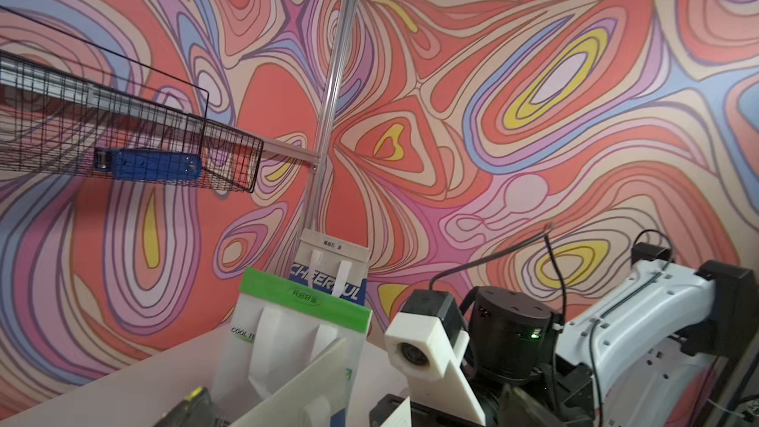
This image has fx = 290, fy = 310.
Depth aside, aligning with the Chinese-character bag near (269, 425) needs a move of 7 cm left and 14 cm down.
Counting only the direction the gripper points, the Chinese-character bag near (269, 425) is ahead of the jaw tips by 8 cm.
